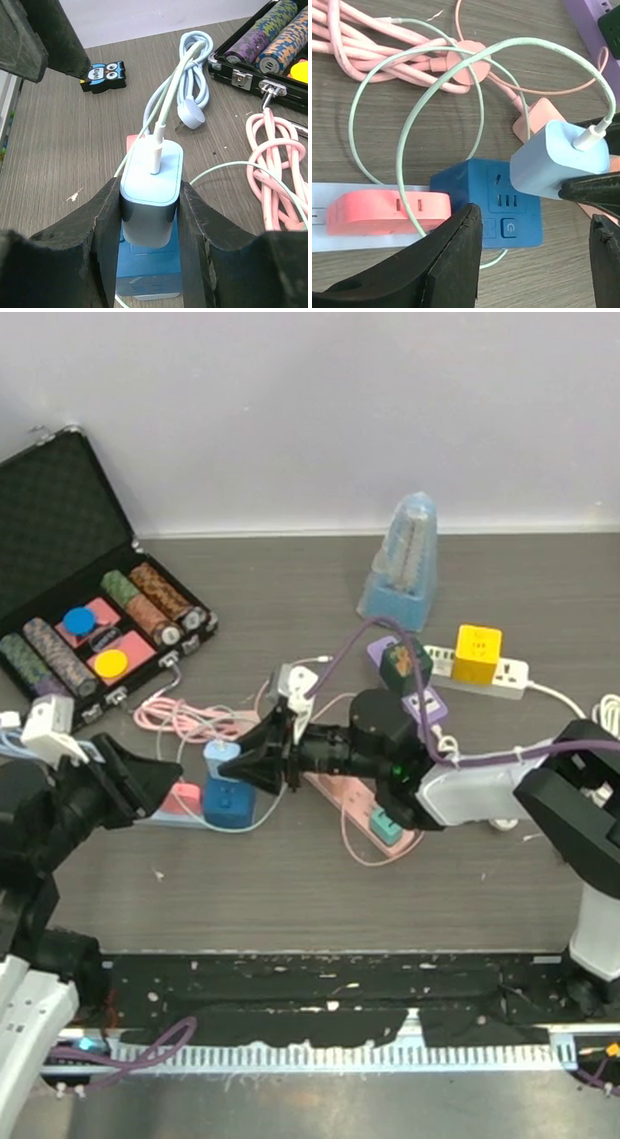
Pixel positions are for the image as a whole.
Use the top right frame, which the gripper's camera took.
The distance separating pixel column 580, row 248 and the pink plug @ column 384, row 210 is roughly 24.9cm.
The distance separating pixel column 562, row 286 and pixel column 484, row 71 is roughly 22.1cm.
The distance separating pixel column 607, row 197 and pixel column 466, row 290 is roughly 12.7cm.
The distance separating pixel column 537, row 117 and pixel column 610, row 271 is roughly 29.1cm.
